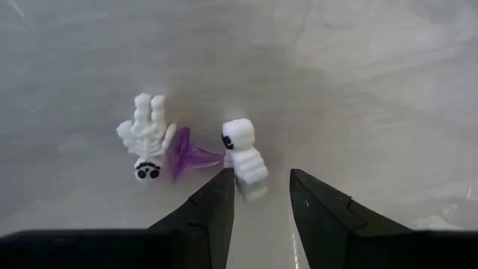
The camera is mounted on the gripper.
Say whether the tiny purple witch hat is left of the gripper. Yes or no?
Yes.

The tiny purple witch hat is how far from the camera? Roughly is fine. Answer in a sentence.
From the lens, the tiny purple witch hat is about 4 inches away.

